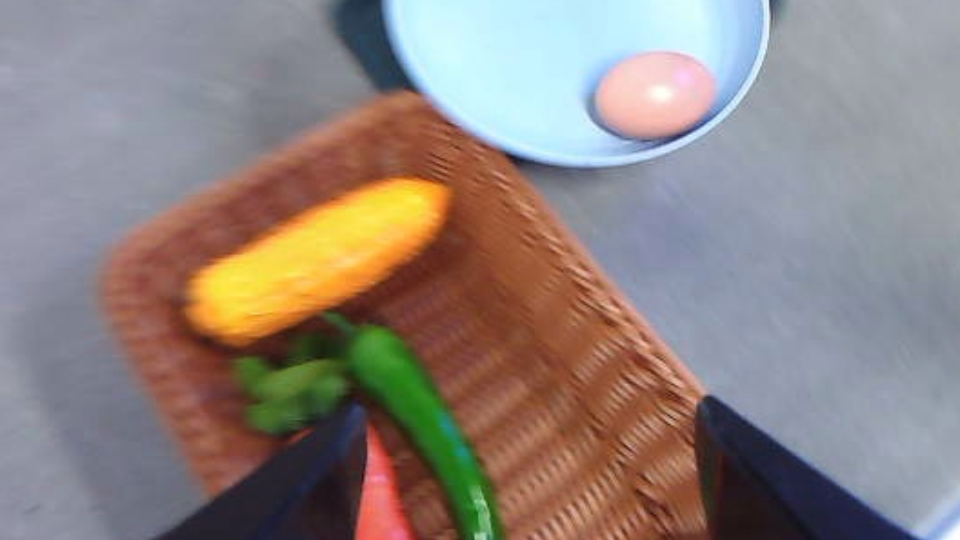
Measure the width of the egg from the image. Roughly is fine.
Looks like 7 cm.
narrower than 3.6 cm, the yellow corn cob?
Nope.
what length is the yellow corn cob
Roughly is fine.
Probably 14 cm.
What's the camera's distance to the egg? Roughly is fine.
About 46 cm from the camera.
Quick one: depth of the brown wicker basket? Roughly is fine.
42 cm, roughly.
